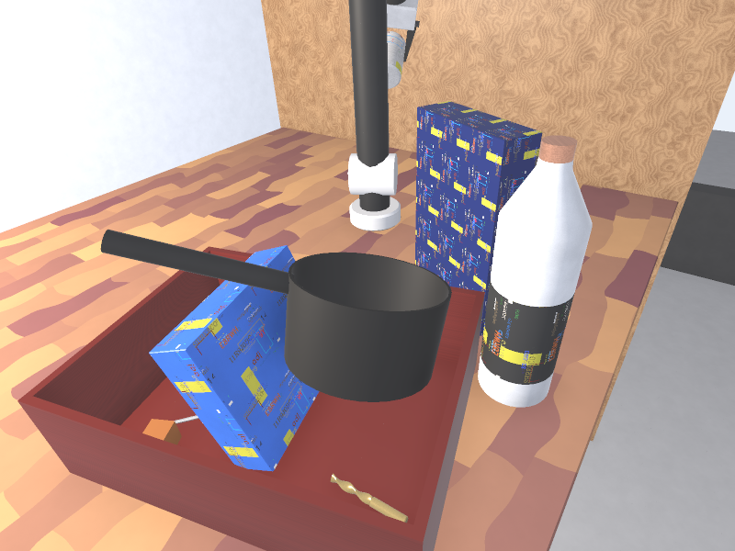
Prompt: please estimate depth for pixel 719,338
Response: It's about 1780 mm away.

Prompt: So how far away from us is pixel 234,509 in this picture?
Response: That's 393 mm.

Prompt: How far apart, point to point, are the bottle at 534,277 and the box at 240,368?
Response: Straight line: 303 mm.

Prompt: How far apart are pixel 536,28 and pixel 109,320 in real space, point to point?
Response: Roughly 1015 mm in a straight line.

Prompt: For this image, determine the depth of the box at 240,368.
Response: Estimated at 447 mm.

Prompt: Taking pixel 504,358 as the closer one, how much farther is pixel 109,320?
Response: Pixel 109,320 is 210 mm farther back.

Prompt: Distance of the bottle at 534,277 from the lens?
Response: Approximately 439 mm.

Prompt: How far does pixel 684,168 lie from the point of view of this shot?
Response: Close to 930 mm.

